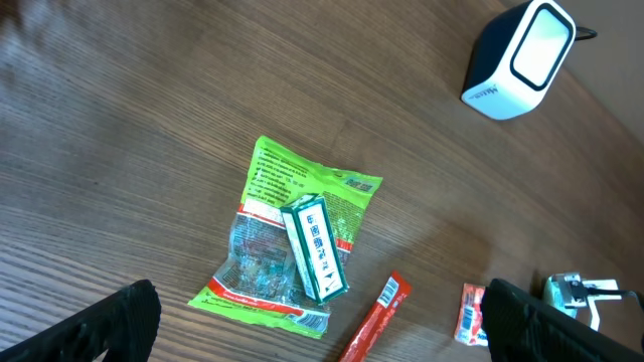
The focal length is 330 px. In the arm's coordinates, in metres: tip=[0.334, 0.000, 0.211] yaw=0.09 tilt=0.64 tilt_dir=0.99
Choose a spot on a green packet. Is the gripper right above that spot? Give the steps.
Green packet: at (254, 292)
Going straight down, the gripper lands at: (218, 224)
Offset right in the image ≈ 0.026 m
Offset up in the image ≈ -0.056 m
Image right, in the arm's axes = (cos(yaw), sin(yaw)) = (cos(0.09), sin(0.09)) = (0.996, 0.090)
Image up, in the arm's axes = (-sin(yaw), cos(yaw)) = (-0.090, 0.996)
Move = offset right × image right + offset up × image up = 0.026 × (0.996, 0.090) + (-0.056) × (-0.090, 0.996) = (0.031, -0.053) m
New position = tip + move = (0.334, 0.000) + (0.031, -0.053) = (0.365, -0.053) m
Distance to move = √(0.031² + (-0.053)²) = 0.061 m
Lined up (within 0.02 m)? 0.061 ≥ 0.02, so no
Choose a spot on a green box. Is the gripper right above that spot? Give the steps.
Green box: at (305, 214)
Going straight down, the gripper lands at: (218, 224)
Offset right in the image ≈ 0.066 m
Offset up in the image ≈ 0.012 m
Image right, in the arm's axes = (cos(yaw), sin(yaw)) = (cos(0.09), sin(0.09)) = (0.996, 0.090)
Image up, in the arm's axes = (-sin(yaw), cos(yaw)) = (-0.090, 0.996)
Move = offset right × image right + offset up × image up = 0.066 × (0.996, 0.090) + 0.012 × (-0.090, 0.996) = (0.065, 0.018) m
New position = tip + move = (0.334, 0.000) + (0.065, 0.018) = (0.399, 0.018) m
Distance to move = √(0.065² + 0.018²) = 0.067 m
Lined up (within 0.02 m)? 0.067 ≥ 0.02, so no
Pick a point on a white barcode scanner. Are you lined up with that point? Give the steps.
White barcode scanner: at (526, 39)
Going straight down, the gripper lands at: (218, 224)
Offset right in the image ≈ 0.326 m
Offset up in the image ≈ 0.209 m
Image right, in the arm's axes = (cos(yaw), sin(yaw)) = (cos(0.09), sin(0.09)) = (0.996, 0.090)
Image up, in the arm's axes = (-sin(yaw), cos(yaw)) = (-0.090, 0.996)
Move = offset right × image right + offset up × image up = 0.326 × (0.996, 0.090) + 0.209 × (-0.090, 0.996) = (0.306, 0.238) m
New position = tip + move = (0.334, 0.000) + (0.306, 0.238) = (0.640, 0.238) m
Distance to move = √(0.306² + 0.238²) = 0.388 m
Lined up (within 0.02 m)? 0.388 ≥ 0.02, so no
